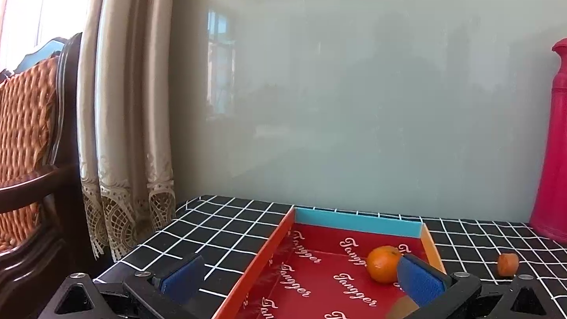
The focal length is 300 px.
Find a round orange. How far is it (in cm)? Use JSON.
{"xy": [384, 264], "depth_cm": 30.6}
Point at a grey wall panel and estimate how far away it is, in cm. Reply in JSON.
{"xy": [361, 90], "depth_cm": 51.7}
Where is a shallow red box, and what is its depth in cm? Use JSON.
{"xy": [330, 291], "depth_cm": 29.7}
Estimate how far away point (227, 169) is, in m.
0.61
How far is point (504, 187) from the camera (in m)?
0.50
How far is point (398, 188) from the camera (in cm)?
54.6
